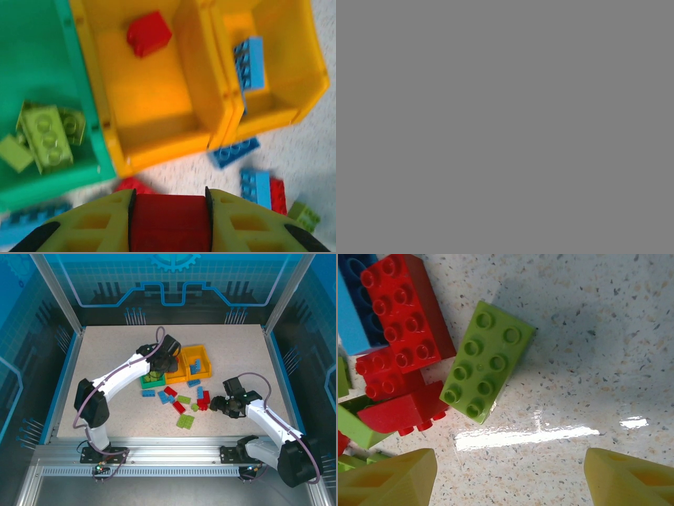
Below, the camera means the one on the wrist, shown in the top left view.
Query: Please report the distance between the lens and the blue plate at (235, 151).
Result: 0.255 metres
Query: Is the counter at (315, 157) farther from the camera than the spot at pixel (162, 126), or is it the other way around?
Result: the counter at (315, 157)
Query: Does the red brick at (168, 228) or the blue brick at (248, 63) sit farther from the camera?
Result: the blue brick
Query: Let me know the depth of the spot at pixel (26, 43).
Result: 0.225 metres
Query: In three-dimensional space, how far apart are the red brick at (168, 228) and the blue brick at (248, 63)?
Result: 0.237 metres
Query: How far away does the spot at pixel (182, 106) sit from the point where this was shot?
Result: 0.262 metres
